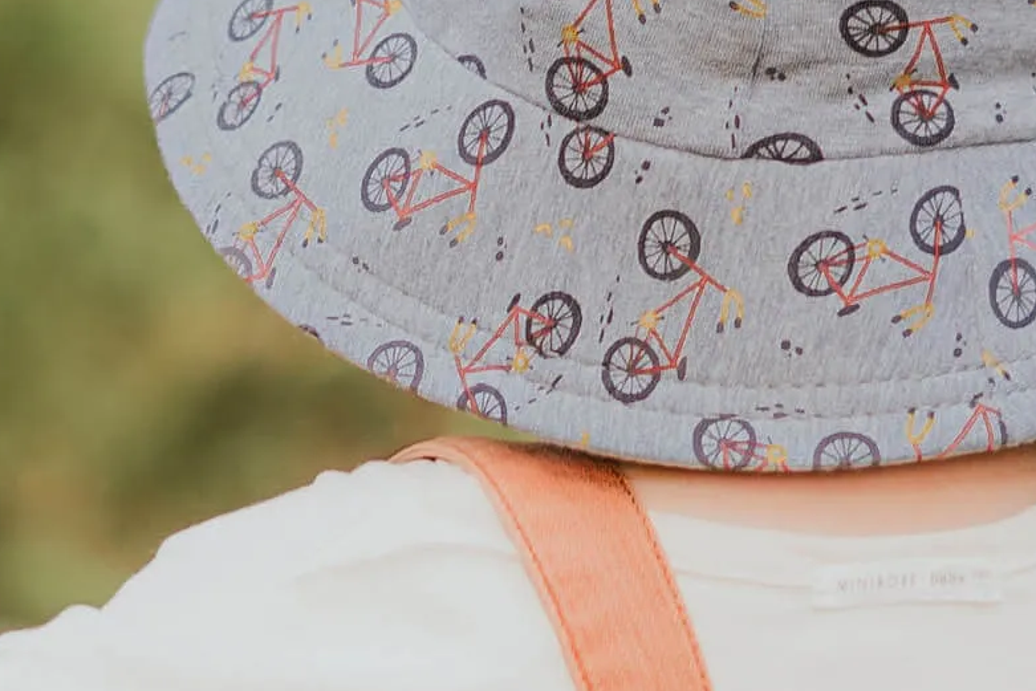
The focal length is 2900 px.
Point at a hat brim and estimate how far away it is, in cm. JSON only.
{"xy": [653, 242], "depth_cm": 62.8}
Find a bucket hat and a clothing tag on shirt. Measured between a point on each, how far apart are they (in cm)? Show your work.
Bucket hat: at (714, 12), depth ≈ 62.5 cm
Clothing tag on shirt: at (906, 582), depth ≈ 63.5 cm
Difference across the image ≈ 13.2 cm
Depth difference = 63.5 - 62.5 = 1.0 cm
Distance = √(difference across the image² + depth difference²) = √(13.2² + 1.0²) = 13.2 cm
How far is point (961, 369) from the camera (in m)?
0.630
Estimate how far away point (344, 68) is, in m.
0.664
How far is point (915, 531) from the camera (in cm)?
64.2
